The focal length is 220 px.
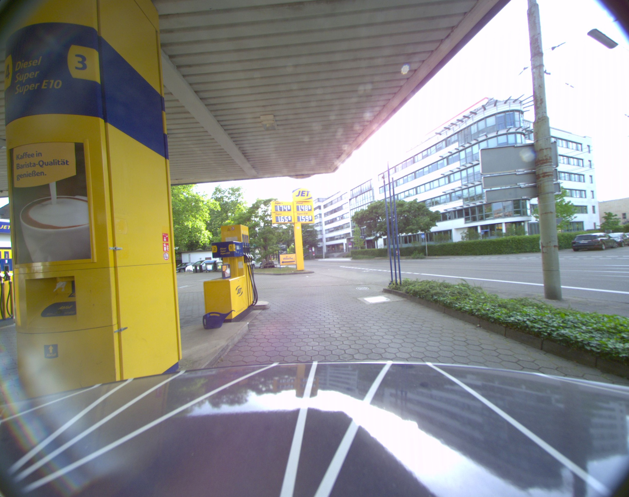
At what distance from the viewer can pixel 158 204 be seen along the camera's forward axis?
2622 mm

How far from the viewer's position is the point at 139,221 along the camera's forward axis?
234 centimetres

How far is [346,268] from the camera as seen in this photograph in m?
23.8

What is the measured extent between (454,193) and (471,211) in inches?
169

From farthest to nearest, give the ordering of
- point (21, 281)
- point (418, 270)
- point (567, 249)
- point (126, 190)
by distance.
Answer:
point (567, 249) > point (418, 270) > point (126, 190) > point (21, 281)

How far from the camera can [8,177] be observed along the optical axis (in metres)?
1.74

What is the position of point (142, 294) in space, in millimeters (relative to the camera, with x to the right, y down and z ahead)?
(-1804, 448, 2297)

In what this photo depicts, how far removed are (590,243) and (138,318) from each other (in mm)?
32954

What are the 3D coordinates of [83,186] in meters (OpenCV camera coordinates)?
(-1.92, -0.53, 1.82)

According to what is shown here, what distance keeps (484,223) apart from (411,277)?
1080 inches

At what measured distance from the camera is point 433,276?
43.9 feet

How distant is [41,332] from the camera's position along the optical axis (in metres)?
1.86

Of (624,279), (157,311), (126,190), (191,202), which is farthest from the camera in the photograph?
(191,202)

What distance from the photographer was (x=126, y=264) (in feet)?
7.03

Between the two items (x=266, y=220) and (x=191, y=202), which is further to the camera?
(x=191, y=202)

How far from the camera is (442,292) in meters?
6.29

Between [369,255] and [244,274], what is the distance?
140 feet

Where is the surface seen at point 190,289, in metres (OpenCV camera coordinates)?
(-7.83, 2.42, 13.75)

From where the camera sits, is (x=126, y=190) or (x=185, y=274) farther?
(x=185, y=274)

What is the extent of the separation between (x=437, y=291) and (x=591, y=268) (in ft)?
41.2

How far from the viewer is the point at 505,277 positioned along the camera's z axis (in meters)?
11.0

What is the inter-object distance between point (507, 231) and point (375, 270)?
2119 cm
